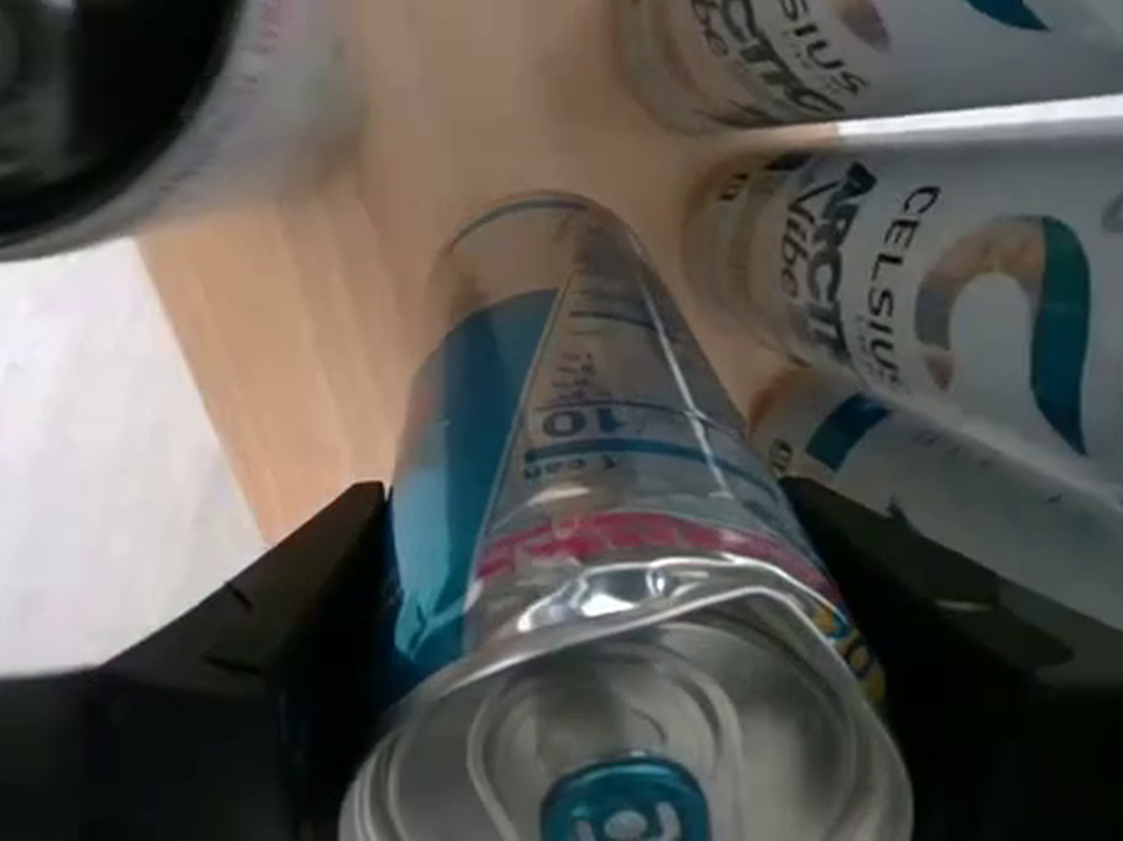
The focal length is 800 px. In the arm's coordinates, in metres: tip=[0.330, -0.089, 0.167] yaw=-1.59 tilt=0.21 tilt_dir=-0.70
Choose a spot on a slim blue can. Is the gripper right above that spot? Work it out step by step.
Slim blue can: pixel (599, 476)
Spot straight below the gripper: (585, 531)
Offset right in the image ≈ -0.005 m
Offset up in the image ≈ 0.016 m
Image right, in the arm's axes = (cos(yaw), sin(yaw)) = (cos(-1.59), sin(-1.59)) = (-0.019, -1.000)
Image up, in the arm's axes = (-sin(yaw), cos(yaw)) = (1.000, -0.019)
Move = offset right × image right + offset up × image up = -0.005 × (-0.019, -1.000) + 0.016 × (1.000, -0.019) = (0.016, 0.005) m
Target = tip + move = (0.330, -0.089) + (0.016, 0.005) = (0.346, -0.084) m
Length of the move = √(0.016² + 0.005²) = 0.017 m
Lined up (within 0.02 m)? 0.017 < 0.02, so yes
